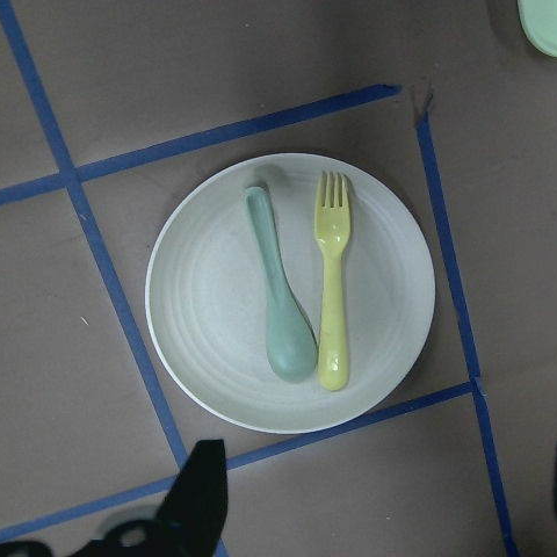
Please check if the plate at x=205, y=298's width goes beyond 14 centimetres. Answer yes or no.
Yes.
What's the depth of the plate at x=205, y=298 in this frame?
About 34.5 centimetres.
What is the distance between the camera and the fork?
About 34.5 centimetres.
